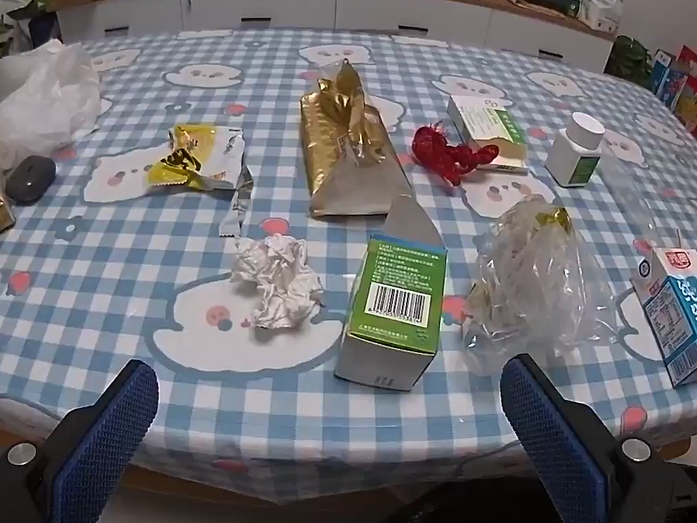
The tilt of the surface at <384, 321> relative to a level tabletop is 2 deg.
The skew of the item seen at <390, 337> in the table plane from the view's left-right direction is 78 deg.
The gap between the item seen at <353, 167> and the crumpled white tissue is 1.9 in.
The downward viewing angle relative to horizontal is 50 deg.
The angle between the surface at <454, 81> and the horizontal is 0 deg.
